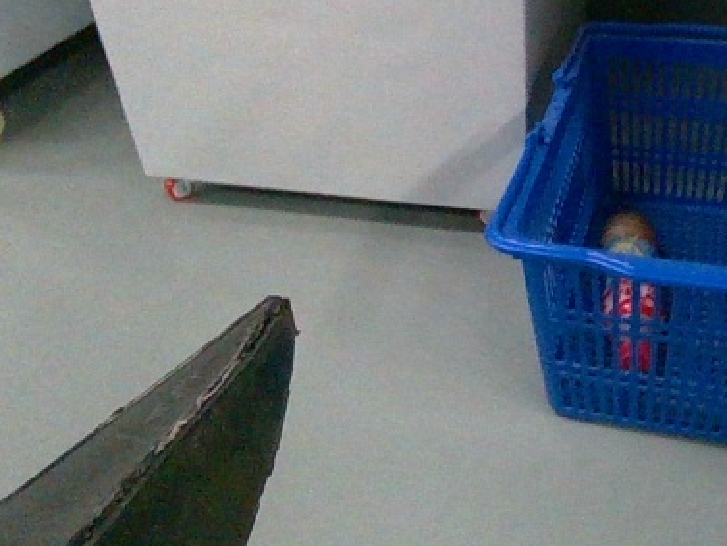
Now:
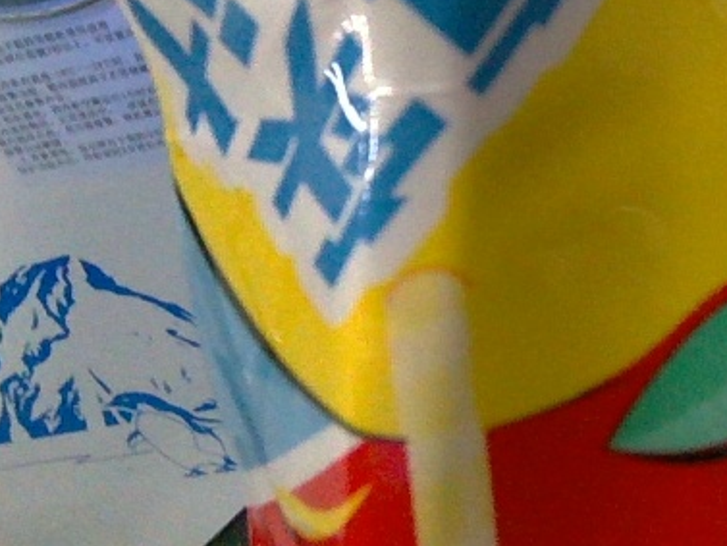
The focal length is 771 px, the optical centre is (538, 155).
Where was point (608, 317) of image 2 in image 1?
out of view
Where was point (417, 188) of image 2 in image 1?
out of view
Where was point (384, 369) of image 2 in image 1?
out of view
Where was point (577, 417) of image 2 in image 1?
out of view
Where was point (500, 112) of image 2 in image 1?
out of view
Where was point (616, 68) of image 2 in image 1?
out of view
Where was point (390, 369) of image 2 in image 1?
out of view
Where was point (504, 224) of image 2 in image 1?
out of view
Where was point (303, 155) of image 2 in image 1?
out of view
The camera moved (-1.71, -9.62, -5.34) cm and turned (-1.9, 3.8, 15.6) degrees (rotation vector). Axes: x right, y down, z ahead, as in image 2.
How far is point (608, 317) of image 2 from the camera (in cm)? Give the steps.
In image 1: out of view, so can't triangulate
Depth ≈ 6.3 cm
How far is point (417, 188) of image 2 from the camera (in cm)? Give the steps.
In image 1: out of view, so can't triangulate
Depth ≈ 6.0 cm
